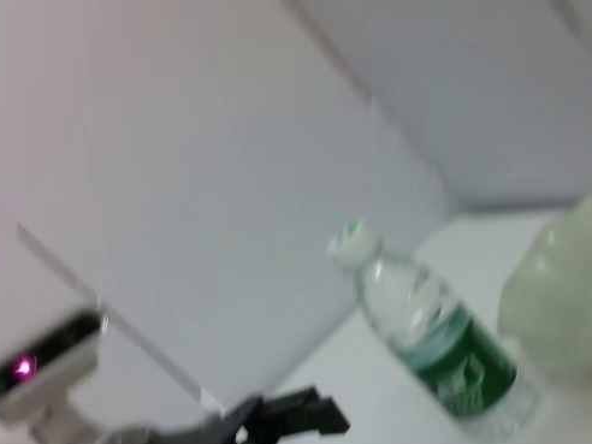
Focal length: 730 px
Determine whether the bottle is narrower than 3 cm.
no
wondering how long the bottle is
Answer in a sentence.
I'd guess 17.8 cm.
